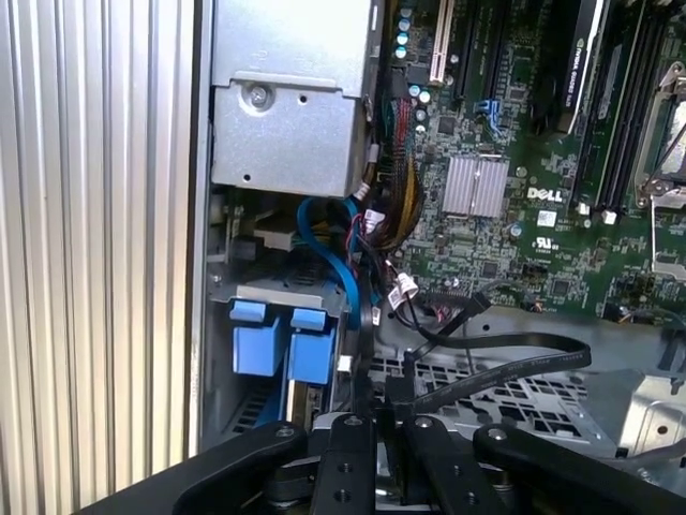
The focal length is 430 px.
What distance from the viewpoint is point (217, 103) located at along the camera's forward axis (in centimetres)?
18.6

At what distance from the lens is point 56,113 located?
35.8cm

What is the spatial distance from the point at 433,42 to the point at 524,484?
0.960 ft

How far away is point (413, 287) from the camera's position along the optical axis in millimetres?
327

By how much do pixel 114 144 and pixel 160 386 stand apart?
8.91 inches

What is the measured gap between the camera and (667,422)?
26.5 cm

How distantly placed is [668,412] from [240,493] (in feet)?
0.939

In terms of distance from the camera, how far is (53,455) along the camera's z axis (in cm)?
43.0

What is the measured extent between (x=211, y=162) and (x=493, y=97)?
0.210 meters

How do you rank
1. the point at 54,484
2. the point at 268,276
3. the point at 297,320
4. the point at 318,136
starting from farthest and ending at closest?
the point at 54,484 → the point at 268,276 → the point at 297,320 → the point at 318,136

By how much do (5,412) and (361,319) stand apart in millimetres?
411

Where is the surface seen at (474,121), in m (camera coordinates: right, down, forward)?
(0.097, -0.104, 0.313)

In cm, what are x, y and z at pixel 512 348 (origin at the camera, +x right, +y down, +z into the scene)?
(14.6, 7.4, 36.4)

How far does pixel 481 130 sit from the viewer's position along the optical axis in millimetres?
314

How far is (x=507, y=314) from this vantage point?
35.7 cm

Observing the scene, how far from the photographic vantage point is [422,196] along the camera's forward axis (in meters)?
0.261

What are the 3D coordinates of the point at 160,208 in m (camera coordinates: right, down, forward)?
(-0.160, -0.047, 0.369)

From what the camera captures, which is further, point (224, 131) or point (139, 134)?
point (139, 134)

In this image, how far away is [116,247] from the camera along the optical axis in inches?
14.87

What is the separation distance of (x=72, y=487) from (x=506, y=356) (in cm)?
45.6

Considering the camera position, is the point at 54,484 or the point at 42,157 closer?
the point at 42,157

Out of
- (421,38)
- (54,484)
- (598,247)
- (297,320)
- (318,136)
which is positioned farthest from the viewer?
(54,484)
